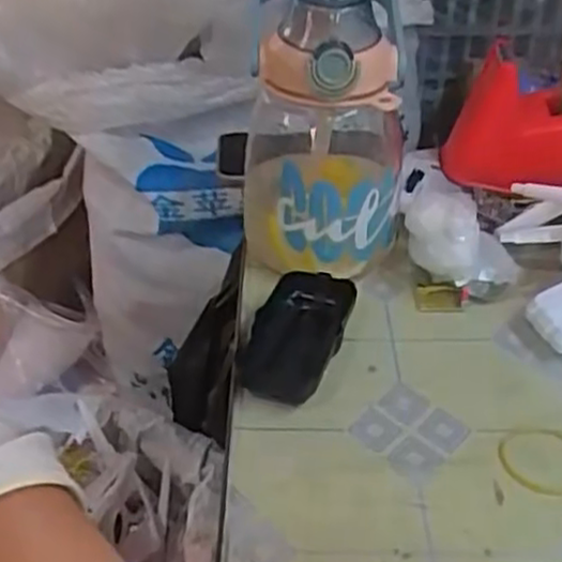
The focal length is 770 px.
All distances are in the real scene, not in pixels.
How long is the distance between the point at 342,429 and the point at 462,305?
5.79 inches

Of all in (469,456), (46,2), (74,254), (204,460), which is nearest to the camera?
(469,456)

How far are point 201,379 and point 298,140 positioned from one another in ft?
0.761

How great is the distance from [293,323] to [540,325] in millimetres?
156

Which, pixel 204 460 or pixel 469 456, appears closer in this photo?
pixel 469 456

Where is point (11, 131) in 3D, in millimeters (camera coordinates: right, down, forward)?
(-388, -213, 1134)

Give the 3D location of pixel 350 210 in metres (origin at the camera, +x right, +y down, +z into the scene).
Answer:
(0.046, -0.046, 0.514)

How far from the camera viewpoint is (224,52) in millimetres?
767

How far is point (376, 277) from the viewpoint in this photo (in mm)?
553

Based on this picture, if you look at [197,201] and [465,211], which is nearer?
[465,211]

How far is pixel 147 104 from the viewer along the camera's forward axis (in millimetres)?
770

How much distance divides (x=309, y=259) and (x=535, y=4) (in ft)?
2.113

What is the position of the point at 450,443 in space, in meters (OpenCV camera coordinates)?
(0.095, 0.091, 0.422)

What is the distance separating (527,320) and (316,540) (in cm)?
21.9

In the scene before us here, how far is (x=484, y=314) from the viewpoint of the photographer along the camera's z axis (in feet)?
1.706

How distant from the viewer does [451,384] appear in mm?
464

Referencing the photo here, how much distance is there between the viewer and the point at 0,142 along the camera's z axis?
1.100m

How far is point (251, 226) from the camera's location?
1.876 feet

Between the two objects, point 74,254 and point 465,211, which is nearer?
point 465,211

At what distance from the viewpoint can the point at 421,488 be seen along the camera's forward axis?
1.290 ft

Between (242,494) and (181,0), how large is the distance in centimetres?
49.2

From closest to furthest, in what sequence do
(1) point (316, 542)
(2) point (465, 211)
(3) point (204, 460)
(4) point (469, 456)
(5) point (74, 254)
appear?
1. (1) point (316, 542)
2. (4) point (469, 456)
3. (2) point (465, 211)
4. (3) point (204, 460)
5. (5) point (74, 254)

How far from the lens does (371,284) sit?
545mm
